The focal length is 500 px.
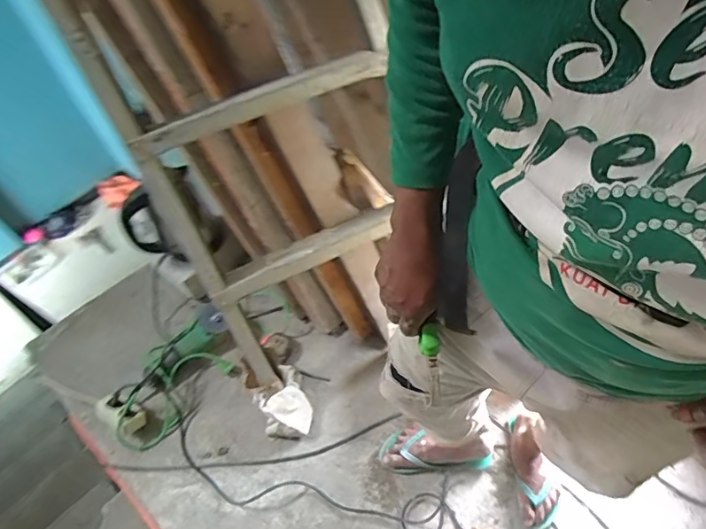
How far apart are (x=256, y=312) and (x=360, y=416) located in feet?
1.396

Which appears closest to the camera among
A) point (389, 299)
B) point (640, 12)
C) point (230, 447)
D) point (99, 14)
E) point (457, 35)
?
point (640, 12)

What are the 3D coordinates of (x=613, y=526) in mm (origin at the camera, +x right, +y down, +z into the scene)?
(584, 590, 1011)

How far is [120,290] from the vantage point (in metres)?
1.464

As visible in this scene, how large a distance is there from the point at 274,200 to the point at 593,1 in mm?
975

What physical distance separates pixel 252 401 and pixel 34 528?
121.6 centimetres

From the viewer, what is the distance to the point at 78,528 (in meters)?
1.633

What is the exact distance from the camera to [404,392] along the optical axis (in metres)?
0.709

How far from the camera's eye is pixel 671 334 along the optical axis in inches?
10.17

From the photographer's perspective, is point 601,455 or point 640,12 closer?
point 640,12

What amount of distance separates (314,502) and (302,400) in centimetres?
23.5

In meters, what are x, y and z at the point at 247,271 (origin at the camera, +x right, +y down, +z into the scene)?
(-0.208, 0.020, 1.060)

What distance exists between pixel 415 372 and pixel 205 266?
0.548 meters

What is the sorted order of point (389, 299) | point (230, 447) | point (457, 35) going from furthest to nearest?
point (230, 447) > point (389, 299) > point (457, 35)

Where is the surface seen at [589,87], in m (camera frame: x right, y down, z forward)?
(0.095, -0.070, 0.200)

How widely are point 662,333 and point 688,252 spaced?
0.251 ft

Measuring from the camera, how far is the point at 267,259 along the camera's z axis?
1.068 m

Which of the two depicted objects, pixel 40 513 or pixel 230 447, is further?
pixel 40 513

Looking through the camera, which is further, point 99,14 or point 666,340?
point 99,14

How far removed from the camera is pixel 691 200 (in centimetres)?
20.2

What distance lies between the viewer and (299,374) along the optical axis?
1.276m

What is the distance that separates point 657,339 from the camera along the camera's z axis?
0.262m

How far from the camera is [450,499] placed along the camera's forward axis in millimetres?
1083
